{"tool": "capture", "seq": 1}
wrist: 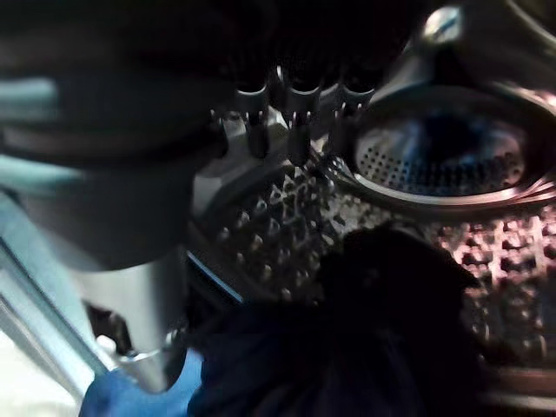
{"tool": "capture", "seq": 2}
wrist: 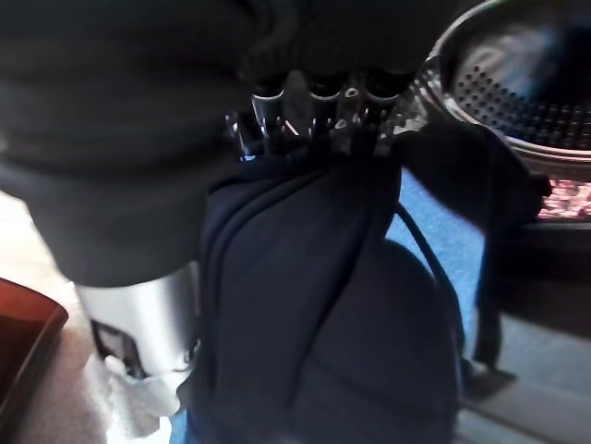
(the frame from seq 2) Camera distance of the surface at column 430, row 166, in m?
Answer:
Approximately 0.125 metres
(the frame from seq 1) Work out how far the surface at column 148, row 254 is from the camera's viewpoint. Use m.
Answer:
Approximately 0.071 metres
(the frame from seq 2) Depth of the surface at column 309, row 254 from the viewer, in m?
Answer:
Approximately 0.096 metres
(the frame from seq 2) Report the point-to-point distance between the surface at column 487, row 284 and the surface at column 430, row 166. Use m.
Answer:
Approximately 0.060 metres
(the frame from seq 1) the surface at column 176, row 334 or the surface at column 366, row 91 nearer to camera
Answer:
The surface at column 176, row 334
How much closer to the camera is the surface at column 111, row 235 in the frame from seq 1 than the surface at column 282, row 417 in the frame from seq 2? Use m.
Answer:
0.037 metres
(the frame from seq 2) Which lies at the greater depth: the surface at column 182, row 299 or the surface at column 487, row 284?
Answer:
The surface at column 487, row 284
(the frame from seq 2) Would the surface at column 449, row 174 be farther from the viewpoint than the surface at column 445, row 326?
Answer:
Yes
